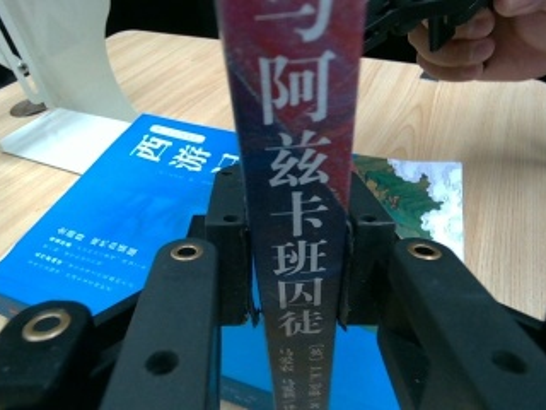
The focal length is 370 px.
Need depth of the illustrated novel at [292, 163] from the camera. [centimeters] Digits only.
6.4

Which of the point at [253, 240] and the point at [21, 99] is at the front, depth-wise?
point at [253, 240]

Which is the more distant of the point at [538, 195] and the point at [280, 322]?
point at [538, 195]

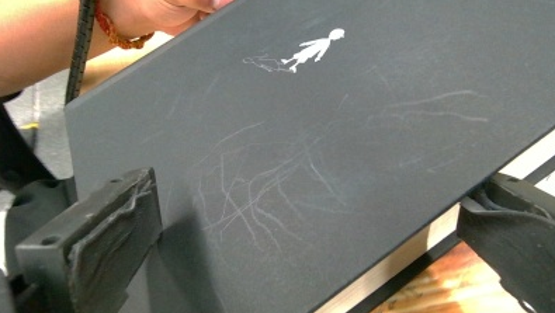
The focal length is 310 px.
Need depth of the black book at [336, 127] from the camera. [centimeters] Digits only.
9.9

Which is the more distant of the point at [353, 11] and the point at [462, 156]?
point at [353, 11]

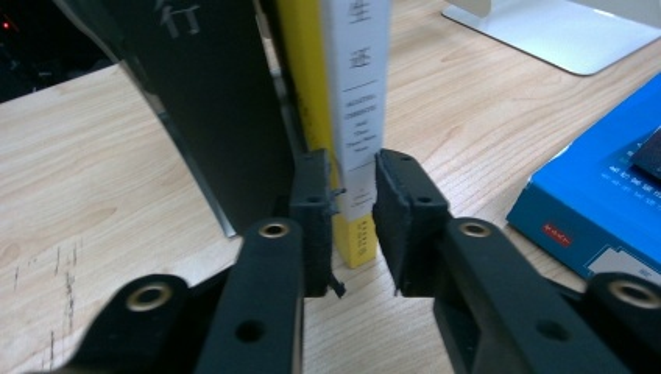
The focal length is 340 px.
Need depth of the blue book at [600, 203] from the camera. [centimeters] Digits only.
12.3

Which is the more distant of the dark book at [211, 100] and the point at [357, 259]?
point at [357, 259]

